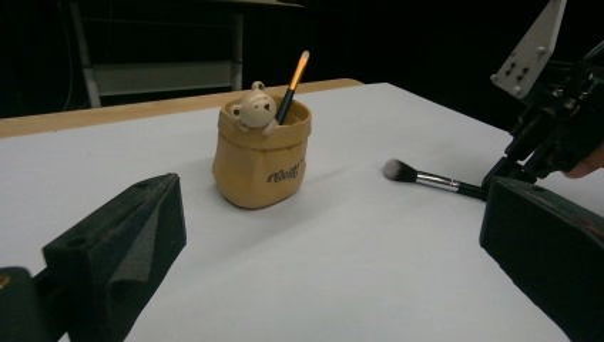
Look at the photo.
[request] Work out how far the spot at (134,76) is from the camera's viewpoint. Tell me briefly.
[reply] Looking through the camera, the spot at (134,76) is about 151.0 centimeters away.
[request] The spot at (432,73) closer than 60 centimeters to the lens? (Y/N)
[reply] N
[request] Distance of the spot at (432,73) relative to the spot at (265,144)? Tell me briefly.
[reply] The spot at (432,73) lies at a distance from the spot at (265,144) of about 115.9 centimeters.
